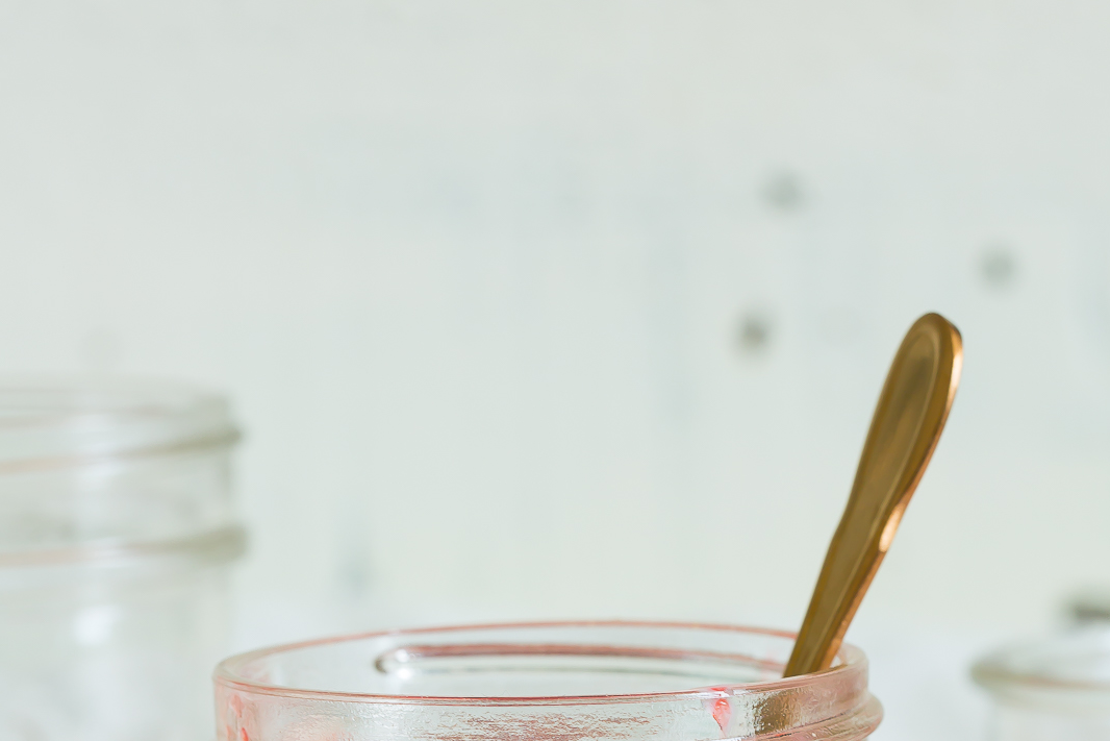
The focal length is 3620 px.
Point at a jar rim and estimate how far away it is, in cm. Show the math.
Position in the image: (525, 695)
Opposite edges: (219, 708), (862, 689)
Size in the image = sqrt((862 - 219)^2 + (708 - 689)^2) = 643 px
Physical size: about 7.0 cm
Distance = focal length * physical size / size in the image = 3620 * 7.0 / 643 = 39.4 cm
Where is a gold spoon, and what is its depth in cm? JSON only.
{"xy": [873, 508], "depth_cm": 40.2}
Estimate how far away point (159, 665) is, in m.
0.526
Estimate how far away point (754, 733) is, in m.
0.389
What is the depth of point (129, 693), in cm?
52.3
